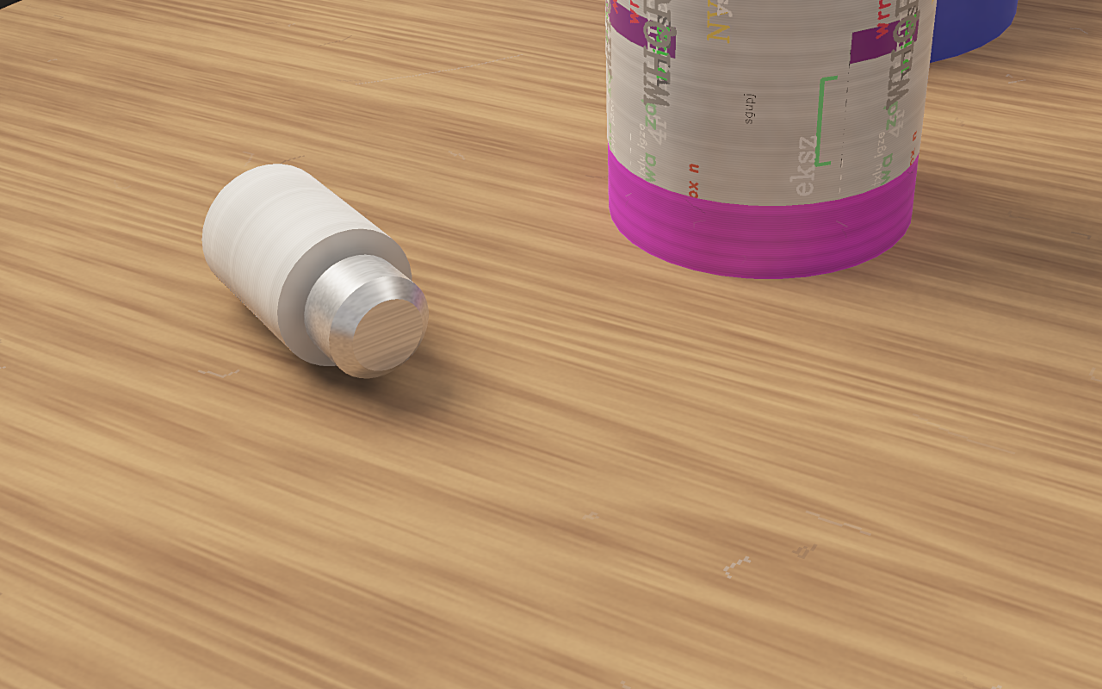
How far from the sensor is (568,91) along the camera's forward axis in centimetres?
34.0

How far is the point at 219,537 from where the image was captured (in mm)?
211

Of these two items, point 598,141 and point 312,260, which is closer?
point 312,260

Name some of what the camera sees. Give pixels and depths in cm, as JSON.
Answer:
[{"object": "plug", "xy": [315, 271], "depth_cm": 23.5}]

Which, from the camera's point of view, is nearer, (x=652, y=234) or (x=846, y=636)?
(x=846, y=636)

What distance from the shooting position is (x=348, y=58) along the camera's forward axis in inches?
14.23

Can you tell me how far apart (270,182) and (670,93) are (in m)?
0.070

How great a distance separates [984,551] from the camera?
203 mm

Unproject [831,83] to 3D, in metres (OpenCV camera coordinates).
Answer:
(0.047, -0.044, 0.246)

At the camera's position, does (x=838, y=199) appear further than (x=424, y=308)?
Yes

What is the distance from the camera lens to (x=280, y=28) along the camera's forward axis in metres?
0.380

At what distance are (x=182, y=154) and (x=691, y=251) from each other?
4.72 inches

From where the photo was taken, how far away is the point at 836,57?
0.244m

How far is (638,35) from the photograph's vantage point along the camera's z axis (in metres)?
0.254

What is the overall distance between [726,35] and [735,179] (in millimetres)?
26

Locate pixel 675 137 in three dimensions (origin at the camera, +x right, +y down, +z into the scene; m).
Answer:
(0.022, -0.036, 0.257)

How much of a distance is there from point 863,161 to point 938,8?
0.100m

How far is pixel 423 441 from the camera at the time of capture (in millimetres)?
228
